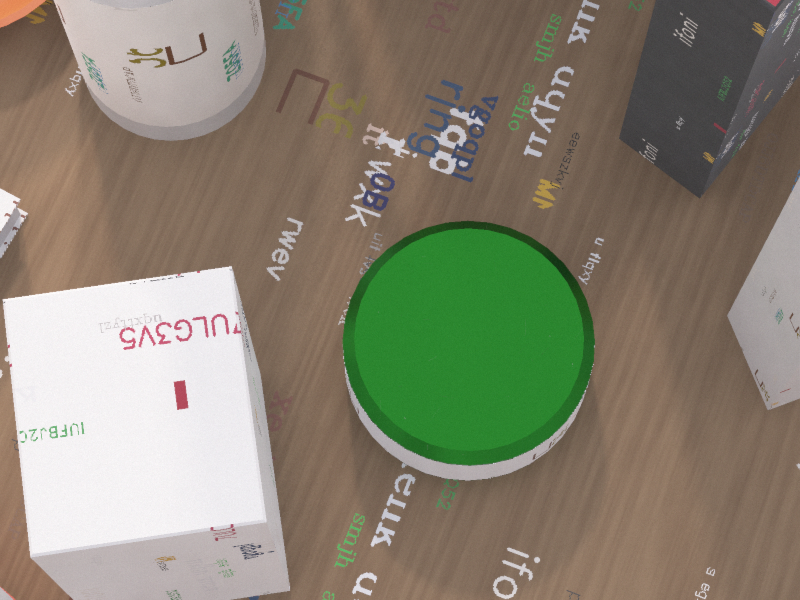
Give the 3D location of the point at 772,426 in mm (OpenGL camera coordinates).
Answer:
(129, -44, -790)

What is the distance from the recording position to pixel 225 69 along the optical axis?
2.545 ft

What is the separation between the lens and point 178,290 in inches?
26.05

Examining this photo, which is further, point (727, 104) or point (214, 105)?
point (214, 105)

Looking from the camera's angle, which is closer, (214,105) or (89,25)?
(89,25)

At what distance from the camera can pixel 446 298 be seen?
76.6 centimetres

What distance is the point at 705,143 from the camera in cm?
76.4

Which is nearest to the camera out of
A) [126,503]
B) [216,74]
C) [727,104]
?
[126,503]

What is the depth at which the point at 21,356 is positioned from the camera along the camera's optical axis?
0.657 meters

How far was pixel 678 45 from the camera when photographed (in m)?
0.712

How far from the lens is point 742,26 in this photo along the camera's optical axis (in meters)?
0.669

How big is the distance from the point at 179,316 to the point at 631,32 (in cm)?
24.7

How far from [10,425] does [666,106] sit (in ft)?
0.823

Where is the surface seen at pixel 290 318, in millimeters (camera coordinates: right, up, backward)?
(-39, -7, -801)

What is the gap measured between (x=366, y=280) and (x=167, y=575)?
12.7cm

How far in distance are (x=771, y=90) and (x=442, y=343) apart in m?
0.142

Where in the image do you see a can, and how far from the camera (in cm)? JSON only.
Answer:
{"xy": [468, 350], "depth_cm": 76.2}

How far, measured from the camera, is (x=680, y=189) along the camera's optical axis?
813 mm
